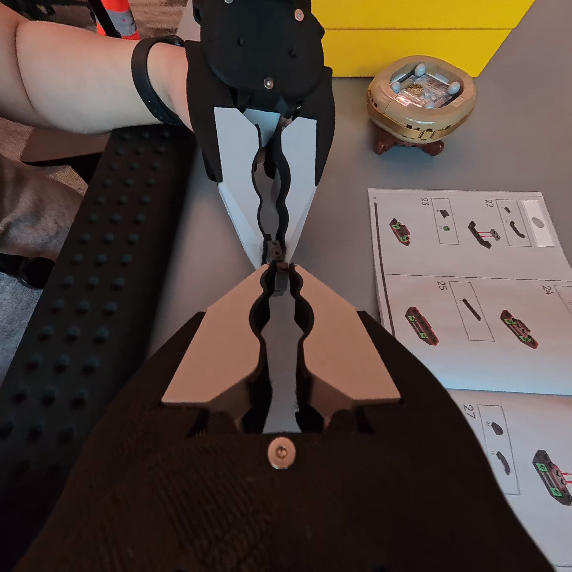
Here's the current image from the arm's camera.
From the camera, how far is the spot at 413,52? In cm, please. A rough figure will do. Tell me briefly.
Around 29 cm.

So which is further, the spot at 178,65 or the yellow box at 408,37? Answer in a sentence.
It's the yellow box at 408,37.

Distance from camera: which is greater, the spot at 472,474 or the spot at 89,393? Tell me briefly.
The spot at 89,393, by depth.

